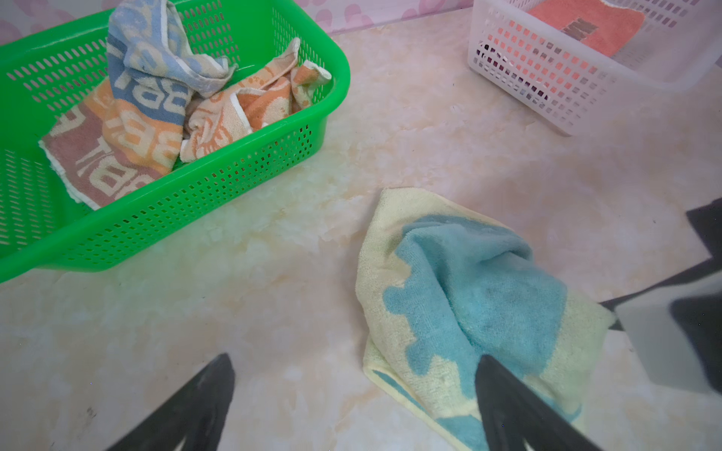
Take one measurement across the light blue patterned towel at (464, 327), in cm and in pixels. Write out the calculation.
Actual size ≈ 17.9 cm
Edges: (403, 405), (529, 247)
Size in the image = √((529 − 403)² + (405 − 247)²) = 202 px
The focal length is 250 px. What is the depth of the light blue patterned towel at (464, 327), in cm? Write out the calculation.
Distance from the camera = focal length × actual size / size in the image = 250 × 17.9 / 202 = 22.2 cm
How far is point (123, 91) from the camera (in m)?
0.28
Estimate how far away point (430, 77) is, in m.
0.40
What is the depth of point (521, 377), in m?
0.21
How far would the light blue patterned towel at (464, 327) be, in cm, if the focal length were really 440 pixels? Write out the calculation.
Distance from the camera = focal length × actual size / size in the image = 440 × 17.9 / 202 = 39.0 cm
